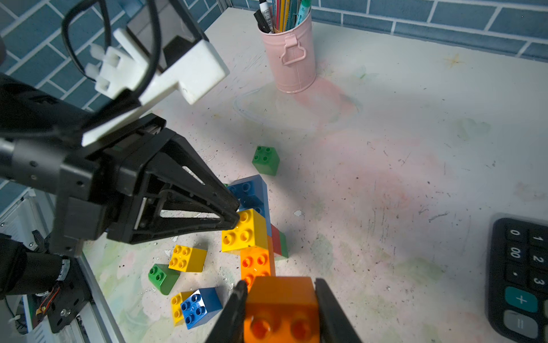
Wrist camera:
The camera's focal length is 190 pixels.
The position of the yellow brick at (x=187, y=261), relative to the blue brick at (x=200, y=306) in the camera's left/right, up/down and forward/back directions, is 3.2 centimeters left, 4.1 centimeters up and 3.3 centimeters forward.
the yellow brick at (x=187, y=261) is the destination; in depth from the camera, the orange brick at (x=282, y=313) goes farther
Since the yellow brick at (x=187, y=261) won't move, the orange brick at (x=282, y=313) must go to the left in the image to meet it.
